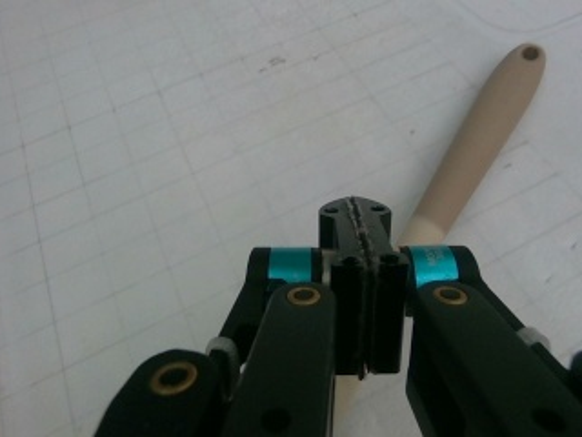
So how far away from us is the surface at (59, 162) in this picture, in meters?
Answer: 0.196 meters.
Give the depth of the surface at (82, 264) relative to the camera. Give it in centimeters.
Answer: 17.0 centimeters.
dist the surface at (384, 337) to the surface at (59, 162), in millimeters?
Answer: 184 millimeters.
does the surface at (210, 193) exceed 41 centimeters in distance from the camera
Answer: Nope.
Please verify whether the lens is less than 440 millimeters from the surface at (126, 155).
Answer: Yep.
